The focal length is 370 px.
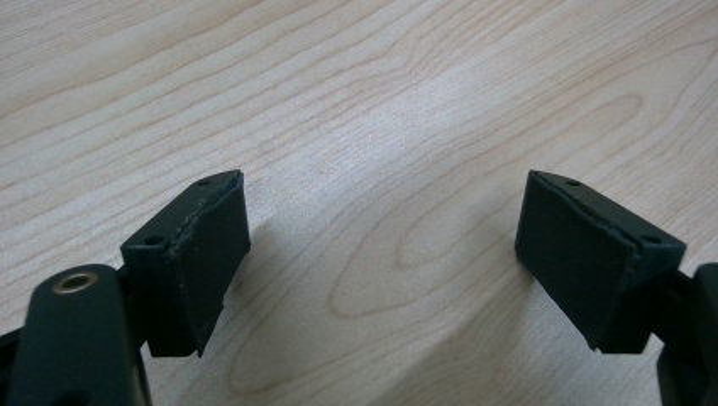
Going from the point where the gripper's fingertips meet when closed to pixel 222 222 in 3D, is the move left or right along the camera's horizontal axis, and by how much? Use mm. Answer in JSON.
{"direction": "left", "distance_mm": 34}

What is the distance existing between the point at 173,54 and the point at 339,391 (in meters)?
0.12

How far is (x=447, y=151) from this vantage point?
117 mm

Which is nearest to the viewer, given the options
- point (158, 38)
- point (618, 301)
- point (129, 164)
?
point (618, 301)

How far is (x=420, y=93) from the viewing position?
12.7 cm

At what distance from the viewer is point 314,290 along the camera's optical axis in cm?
9.9

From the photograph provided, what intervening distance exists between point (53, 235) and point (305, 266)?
0.238 feet

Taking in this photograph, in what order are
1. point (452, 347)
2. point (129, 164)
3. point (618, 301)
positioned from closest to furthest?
point (618, 301)
point (452, 347)
point (129, 164)

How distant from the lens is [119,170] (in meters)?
0.11

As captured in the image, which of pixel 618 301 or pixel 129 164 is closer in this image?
pixel 618 301

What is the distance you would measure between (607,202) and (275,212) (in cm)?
8.2

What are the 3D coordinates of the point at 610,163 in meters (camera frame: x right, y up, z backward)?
(0.080, 0.013, -0.116)

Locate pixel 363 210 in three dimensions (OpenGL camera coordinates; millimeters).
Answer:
(1, -2, -108)

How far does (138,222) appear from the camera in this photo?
4.16 inches

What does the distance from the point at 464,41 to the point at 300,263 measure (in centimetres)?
10.2

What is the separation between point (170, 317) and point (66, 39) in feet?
0.42

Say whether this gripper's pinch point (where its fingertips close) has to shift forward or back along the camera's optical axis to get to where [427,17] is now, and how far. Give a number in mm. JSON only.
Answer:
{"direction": "forward", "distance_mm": 34}

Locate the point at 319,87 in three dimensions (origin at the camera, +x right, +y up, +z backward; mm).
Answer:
(-14, 40, -127)

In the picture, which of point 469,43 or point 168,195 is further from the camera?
point 469,43

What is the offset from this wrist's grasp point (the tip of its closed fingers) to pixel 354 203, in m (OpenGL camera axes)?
(-0.006, -0.005, -0.001)

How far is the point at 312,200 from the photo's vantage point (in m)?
0.11

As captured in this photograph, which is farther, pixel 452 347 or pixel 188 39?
pixel 188 39

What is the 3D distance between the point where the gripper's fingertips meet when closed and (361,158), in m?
0.01

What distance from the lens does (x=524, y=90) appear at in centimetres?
12.8

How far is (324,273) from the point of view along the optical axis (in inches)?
3.96

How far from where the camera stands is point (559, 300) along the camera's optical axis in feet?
0.26
